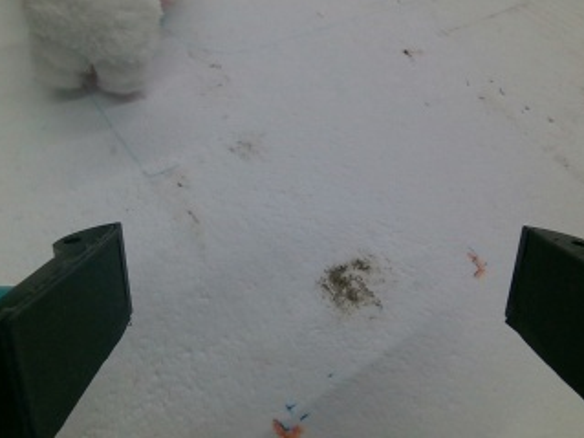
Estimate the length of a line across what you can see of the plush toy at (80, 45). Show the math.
Real size ≈ 4.5 cm
Edges: (32, 45), (154, 45)
Apparent size = 154 - 32 = 122 px
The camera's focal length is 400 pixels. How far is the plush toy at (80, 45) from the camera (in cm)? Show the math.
Distance from the camera = focal length · real size / apparent size = 400 · 4.5 / 122 = 14.8 cm
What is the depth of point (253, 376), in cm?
12.5
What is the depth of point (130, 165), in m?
0.161
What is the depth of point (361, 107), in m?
0.202
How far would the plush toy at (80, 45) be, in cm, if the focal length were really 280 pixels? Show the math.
Distance from the camera = focal length · real size / apparent size = 280 · 4.5 / 122 = 10.3 cm
